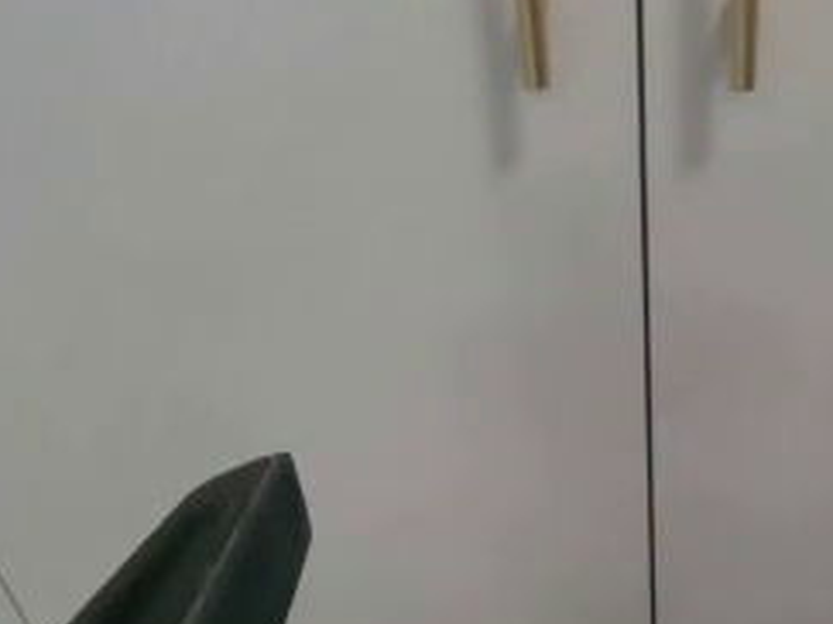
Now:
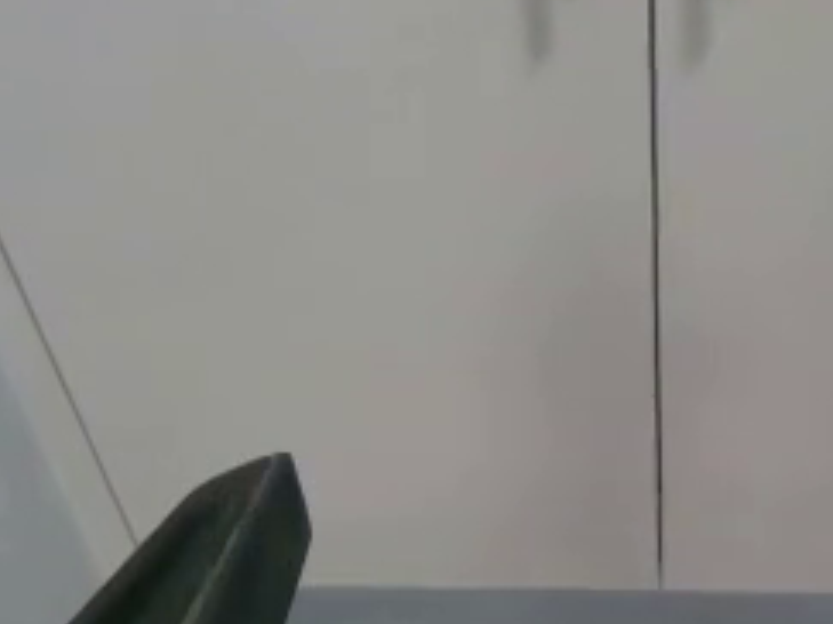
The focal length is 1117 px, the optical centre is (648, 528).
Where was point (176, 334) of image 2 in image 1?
[91, 466]
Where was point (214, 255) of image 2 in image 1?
[129, 382]
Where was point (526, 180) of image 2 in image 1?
[493, 301]
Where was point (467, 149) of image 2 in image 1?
[422, 267]
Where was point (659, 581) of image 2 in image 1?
out of view
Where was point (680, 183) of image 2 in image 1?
[677, 306]
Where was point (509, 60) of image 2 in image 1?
[469, 168]
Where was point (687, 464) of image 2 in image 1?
[686, 603]
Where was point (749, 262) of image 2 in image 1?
[759, 392]
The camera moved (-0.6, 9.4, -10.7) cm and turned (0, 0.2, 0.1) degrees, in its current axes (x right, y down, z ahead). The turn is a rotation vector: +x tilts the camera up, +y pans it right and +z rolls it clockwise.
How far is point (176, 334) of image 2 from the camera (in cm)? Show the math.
Match in image 1: (91, 466)
Lens distortion: small
Corrected for the turn = (91, 466) rotated by (0, -0.2, -0.1) degrees = (86, 467)
Disparity in y = 467 - 334 = 133 px
Pixels from centre = 467 - 528 = -61 px
Depth = (focal length * move down - pixels from centre * move ahead) / disparity = (1117 * 9.4 - (-61) * (-10.7)) / 133 = (10499.8 - 652.7) / 133 = 9847.1 / 133 = 74.0 cm
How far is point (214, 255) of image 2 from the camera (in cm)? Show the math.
Match in image 1: (129, 382)
Lens distortion: small
Corrected for the turn = (129, 382) rotated by (0, -0.2, -0.1) degrees = (124, 383)
Disparity in y = 383 - 255 = 128 px
Pixels from centre = 383 - 528 = -145 px
Depth = (focal length * move down - pixels from centre * move ahead) / disparity = (1117 * 9.4 - (-145) * (-10.7)) / 128 = (10499.8 - 1551.5) / 128 = 8948.3 / 128 = 69.9 cm
